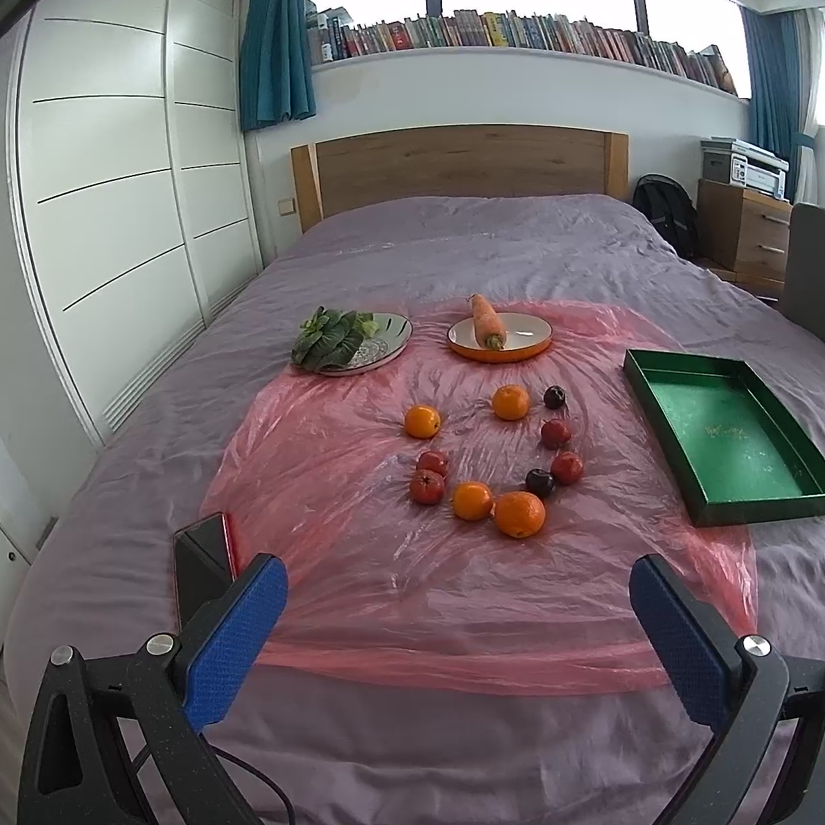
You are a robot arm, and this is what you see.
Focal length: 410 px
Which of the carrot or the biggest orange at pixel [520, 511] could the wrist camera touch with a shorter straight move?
the biggest orange
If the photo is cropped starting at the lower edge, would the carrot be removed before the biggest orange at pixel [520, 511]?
no
